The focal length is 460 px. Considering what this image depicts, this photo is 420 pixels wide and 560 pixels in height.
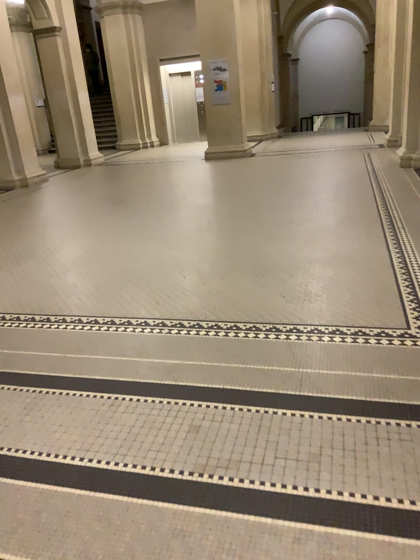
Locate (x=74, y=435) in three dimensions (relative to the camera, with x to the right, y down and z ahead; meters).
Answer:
(-0.61, 0.73, 2.11)

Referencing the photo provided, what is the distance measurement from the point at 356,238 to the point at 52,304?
2.75m

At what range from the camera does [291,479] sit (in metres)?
1.75

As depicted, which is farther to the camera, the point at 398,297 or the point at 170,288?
the point at 170,288

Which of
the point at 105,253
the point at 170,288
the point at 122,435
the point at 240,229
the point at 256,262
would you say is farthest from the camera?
the point at 240,229

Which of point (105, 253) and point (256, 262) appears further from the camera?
point (105, 253)

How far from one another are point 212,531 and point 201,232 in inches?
145

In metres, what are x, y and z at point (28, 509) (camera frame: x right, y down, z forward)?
(-0.67, 0.88, 1.73)

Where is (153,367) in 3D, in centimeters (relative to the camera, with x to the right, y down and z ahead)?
(-31, 52, 259)

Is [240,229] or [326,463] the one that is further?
[240,229]

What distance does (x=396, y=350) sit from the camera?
8.19ft

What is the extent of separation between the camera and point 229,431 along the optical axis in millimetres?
2029

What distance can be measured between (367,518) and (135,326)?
6.22ft

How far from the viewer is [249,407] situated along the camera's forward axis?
2168 millimetres

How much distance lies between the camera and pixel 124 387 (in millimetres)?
2438

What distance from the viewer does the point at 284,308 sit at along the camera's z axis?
311cm

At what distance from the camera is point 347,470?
1.77 meters

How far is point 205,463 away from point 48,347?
148 cm

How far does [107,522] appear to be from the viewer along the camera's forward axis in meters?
1.64

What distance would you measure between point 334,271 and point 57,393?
2.24 m

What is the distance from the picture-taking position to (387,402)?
2109 millimetres

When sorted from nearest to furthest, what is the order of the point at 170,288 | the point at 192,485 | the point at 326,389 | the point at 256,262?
the point at 192,485
the point at 326,389
the point at 170,288
the point at 256,262

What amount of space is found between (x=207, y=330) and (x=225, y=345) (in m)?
0.23
